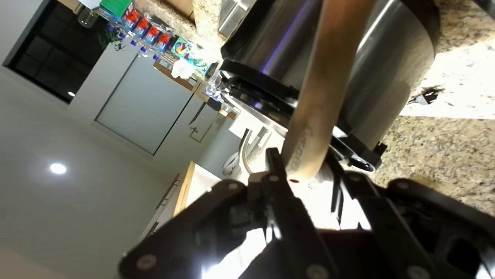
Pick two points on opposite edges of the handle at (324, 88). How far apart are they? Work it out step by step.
Actual size ≈ 2.2 cm
Edge pixels: (303, 81), (345, 95)
Size in the image = √((345 − 303)² + (95 − 81)²) = 44 px
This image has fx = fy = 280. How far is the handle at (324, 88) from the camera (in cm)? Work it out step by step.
Distance from the camera = focal length × actual size ÷ size in the image = 280 × 2.2 ÷ 44 = 14.0 cm
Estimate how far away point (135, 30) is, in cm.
161.4
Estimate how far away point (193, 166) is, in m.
1.667
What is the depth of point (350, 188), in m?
0.122
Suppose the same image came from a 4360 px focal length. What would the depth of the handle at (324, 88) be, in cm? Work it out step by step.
Distance from the camera = focal length × actual size ÷ size in the image = 4360 × 2.2 ÷ 44 = 218.0 cm
